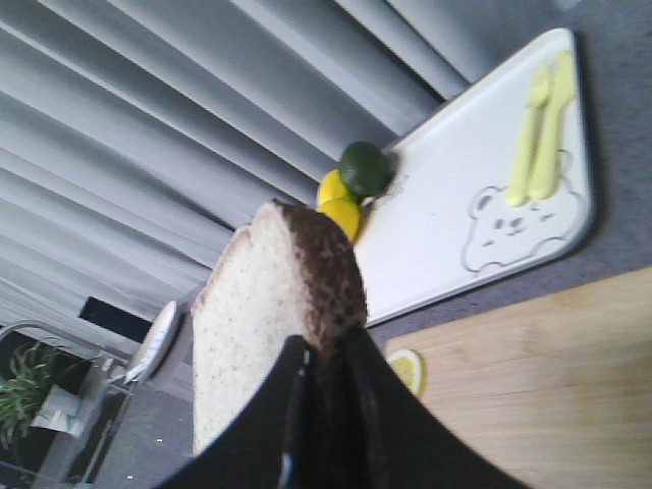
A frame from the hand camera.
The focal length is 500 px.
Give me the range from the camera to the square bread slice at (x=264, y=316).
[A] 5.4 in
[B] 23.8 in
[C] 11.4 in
[A] 5.4 in
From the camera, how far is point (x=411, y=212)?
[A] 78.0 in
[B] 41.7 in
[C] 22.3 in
[C] 22.3 in
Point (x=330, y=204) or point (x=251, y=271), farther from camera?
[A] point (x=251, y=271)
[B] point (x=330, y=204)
[B] point (x=330, y=204)
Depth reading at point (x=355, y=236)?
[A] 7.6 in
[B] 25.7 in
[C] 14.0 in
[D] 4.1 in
[B] 25.7 in
